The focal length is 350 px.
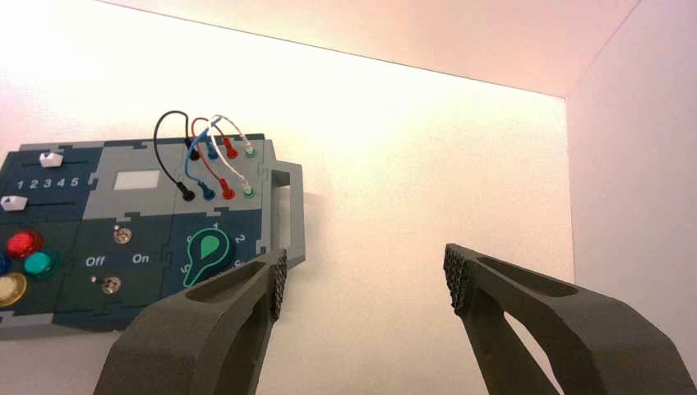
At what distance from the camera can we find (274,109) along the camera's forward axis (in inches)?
22.52

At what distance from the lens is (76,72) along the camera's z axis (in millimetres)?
570

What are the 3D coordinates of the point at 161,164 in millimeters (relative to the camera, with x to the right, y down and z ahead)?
(-217, -36, 408)

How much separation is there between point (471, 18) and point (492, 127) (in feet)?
0.583

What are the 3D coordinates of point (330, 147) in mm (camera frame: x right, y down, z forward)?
(-27, -75, 554)

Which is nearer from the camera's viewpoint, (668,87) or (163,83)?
(668,87)

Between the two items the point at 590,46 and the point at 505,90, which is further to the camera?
the point at 505,90

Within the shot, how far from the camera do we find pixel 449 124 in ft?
1.944

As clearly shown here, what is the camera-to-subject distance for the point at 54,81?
1.832 ft

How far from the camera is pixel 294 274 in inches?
18.22

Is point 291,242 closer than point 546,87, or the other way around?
point 291,242

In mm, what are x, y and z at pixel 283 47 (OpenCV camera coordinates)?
(-116, -274, 644)

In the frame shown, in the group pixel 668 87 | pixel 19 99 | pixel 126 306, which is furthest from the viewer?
pixel 19 99

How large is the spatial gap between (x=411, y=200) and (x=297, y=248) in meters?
0.202

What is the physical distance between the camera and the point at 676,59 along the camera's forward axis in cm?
41.2

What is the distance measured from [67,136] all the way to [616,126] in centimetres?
79.3

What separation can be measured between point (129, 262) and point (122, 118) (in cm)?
27.6

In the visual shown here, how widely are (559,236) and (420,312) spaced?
246 mm

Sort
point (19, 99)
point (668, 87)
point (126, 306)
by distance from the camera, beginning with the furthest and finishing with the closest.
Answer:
point (19, 99) → point (668, 87) → point (126, 306)

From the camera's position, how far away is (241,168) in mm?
431

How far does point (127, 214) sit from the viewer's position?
394mm

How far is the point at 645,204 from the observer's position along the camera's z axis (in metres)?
0.417

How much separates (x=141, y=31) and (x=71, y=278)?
47.9cm
